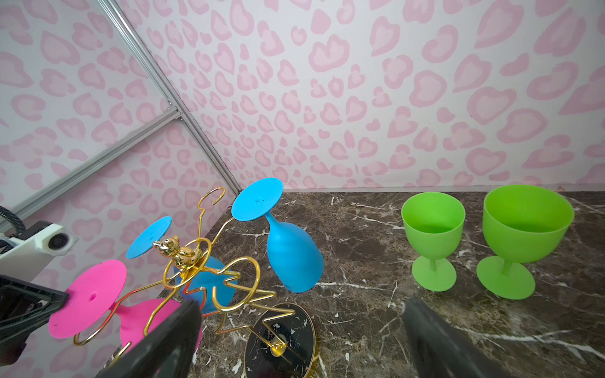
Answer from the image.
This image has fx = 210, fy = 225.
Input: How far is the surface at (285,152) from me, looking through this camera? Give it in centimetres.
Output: 75.0
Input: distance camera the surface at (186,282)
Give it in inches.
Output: 8.9
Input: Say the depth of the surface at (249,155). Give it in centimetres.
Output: 83.7
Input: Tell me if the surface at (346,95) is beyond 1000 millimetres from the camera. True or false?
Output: false
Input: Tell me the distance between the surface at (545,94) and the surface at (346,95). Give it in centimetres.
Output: 36.7
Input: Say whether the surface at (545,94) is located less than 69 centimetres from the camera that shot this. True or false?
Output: true
